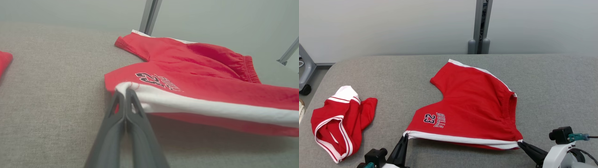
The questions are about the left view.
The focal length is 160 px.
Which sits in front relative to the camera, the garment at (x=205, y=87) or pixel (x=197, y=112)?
Pixel (x=197, y=112)
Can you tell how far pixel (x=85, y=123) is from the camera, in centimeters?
16.8 cm
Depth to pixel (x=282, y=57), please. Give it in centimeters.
113.6 cm
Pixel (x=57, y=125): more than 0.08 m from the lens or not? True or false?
True
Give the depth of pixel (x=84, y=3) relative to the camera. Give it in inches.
23.2 in
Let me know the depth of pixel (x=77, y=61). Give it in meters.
0.246 m
